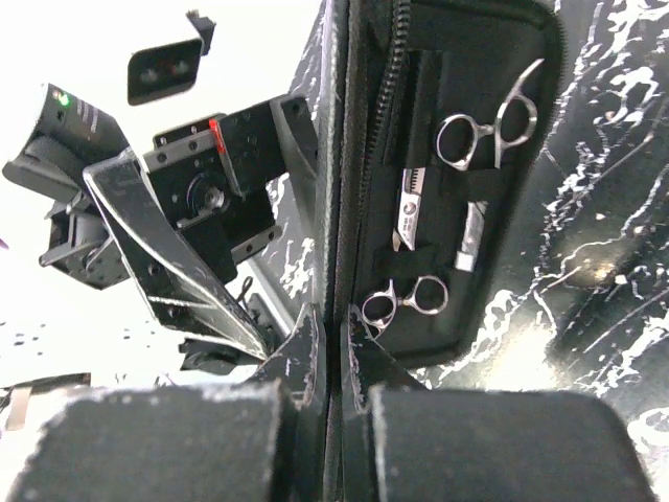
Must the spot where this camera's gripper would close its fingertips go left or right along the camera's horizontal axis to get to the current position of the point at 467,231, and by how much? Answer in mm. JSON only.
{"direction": "right", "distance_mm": 59}

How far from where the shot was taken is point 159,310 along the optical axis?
0.236 metres

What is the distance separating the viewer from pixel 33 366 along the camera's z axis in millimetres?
438

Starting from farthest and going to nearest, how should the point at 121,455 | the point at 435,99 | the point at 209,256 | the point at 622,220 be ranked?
the point at 622,220 > the point at 209,256 > the point at 435,99 > the point at 121,455

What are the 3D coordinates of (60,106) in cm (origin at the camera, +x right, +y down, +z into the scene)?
(-16.8, -9.0, 24.3)

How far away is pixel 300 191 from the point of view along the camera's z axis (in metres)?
0.281

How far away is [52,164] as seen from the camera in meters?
0.252

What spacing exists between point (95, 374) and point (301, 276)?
0.943 ft

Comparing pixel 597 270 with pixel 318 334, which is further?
pixel 597 270

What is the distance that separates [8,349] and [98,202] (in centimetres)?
35.0

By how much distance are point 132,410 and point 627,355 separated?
33.0 cm

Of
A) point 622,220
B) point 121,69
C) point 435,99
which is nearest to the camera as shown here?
point 435,99

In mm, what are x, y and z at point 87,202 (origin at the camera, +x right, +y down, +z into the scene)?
(-179, -38, 289)

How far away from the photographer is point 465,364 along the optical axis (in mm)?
374

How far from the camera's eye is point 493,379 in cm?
35.1

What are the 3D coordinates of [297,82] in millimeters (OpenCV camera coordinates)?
(-70, -293, 690)

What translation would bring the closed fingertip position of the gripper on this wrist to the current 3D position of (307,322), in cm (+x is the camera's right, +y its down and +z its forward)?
(-0.7, 0.0, -3.2)

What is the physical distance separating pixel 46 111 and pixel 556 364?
386mm

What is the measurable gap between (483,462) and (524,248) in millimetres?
348

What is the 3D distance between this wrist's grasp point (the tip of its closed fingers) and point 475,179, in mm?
80

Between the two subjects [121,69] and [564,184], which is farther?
[564,184]

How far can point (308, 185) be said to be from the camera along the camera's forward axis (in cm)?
27.0

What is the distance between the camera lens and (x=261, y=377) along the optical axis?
0.273ft

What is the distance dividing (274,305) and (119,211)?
46.5 centimetres

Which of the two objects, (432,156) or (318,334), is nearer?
(318,334)

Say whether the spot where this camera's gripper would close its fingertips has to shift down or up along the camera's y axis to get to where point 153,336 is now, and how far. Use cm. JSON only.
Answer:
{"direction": "down", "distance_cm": 8.1}

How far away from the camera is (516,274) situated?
0.347 metres
